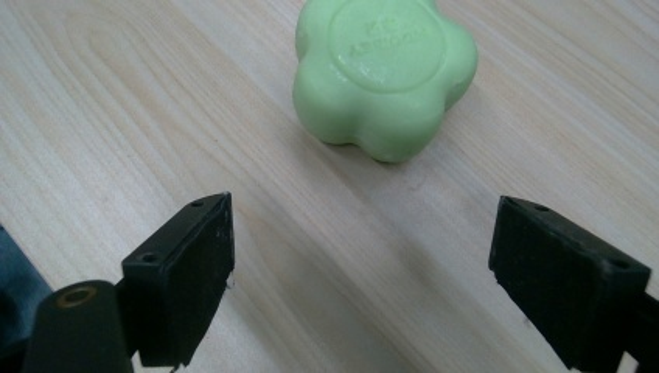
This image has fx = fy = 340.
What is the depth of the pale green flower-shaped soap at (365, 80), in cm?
11.3
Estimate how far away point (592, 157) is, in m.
0.141
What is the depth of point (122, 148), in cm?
13.5
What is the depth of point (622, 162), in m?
0.141
